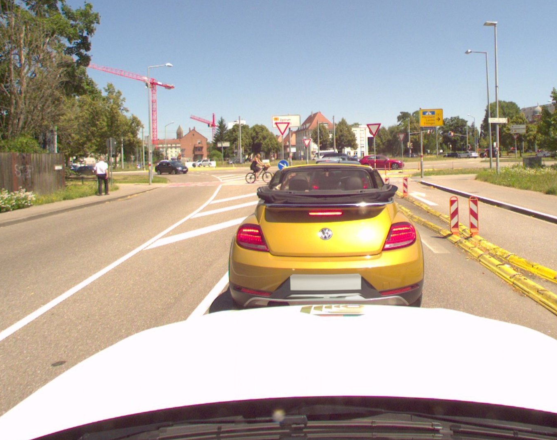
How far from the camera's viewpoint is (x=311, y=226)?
3.49 meters

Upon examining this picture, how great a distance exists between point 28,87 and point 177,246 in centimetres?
1688

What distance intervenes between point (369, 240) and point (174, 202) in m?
13.5

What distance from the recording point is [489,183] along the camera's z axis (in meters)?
16.5

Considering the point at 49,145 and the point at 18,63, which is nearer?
the point at 18,63

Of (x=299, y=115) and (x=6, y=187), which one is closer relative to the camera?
(x=6, y=187)

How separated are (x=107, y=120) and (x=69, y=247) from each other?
32105 millimetres

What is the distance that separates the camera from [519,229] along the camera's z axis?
767cm

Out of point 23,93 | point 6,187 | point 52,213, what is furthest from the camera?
point 23,93

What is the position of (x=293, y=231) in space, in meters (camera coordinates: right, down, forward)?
(0.16, 0.09, 3.49)

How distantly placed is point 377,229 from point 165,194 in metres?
18.0

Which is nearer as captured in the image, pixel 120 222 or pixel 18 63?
pixel 120 222

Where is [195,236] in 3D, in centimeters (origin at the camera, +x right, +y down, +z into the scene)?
(-157, 26, 839)

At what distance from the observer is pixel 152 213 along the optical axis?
13.1 meters

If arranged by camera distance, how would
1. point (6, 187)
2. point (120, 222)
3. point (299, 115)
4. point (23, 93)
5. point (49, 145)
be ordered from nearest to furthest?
point (120, 222), point (6, 187), point (23, 93), point (49, 145), point (299, 115)

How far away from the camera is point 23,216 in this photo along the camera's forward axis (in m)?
13.2

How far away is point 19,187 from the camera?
54.9 feet

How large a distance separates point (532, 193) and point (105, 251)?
41.0 ft

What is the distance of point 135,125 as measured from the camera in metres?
38.1

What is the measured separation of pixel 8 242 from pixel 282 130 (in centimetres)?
1415

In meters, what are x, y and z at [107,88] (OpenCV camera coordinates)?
(-15.32, -12.00, 37.11)

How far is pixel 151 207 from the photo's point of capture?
48.2 ft

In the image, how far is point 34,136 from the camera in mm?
19282
